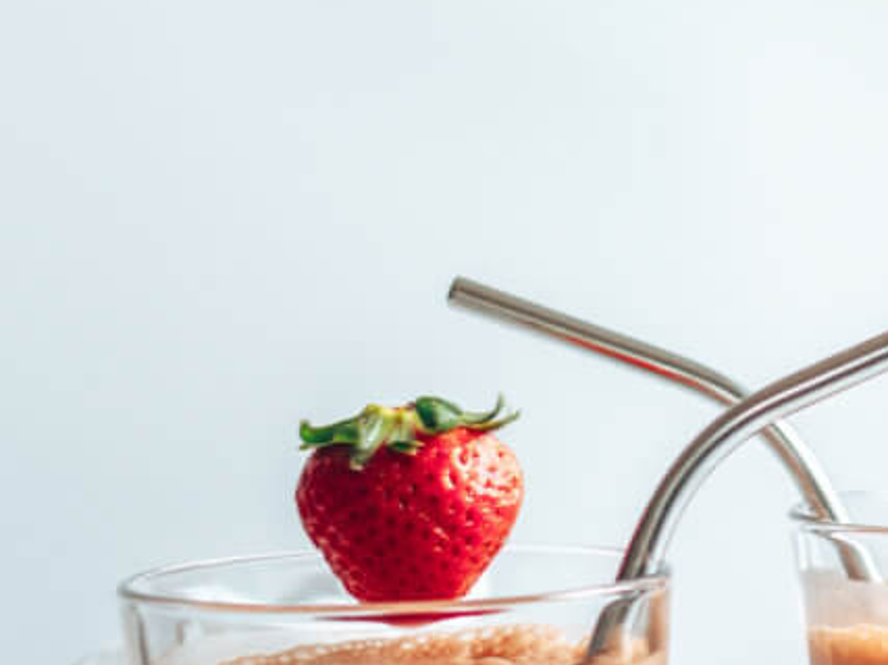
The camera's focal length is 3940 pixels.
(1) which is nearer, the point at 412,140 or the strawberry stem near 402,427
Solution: The strawberry stem near 402,427 is in front.
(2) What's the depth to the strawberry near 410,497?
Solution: That's 57.7 cm.
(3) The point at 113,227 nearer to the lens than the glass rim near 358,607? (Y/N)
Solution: N
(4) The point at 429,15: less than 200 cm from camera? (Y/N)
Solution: Y
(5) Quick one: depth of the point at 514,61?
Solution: It's about 85.6 cm away.
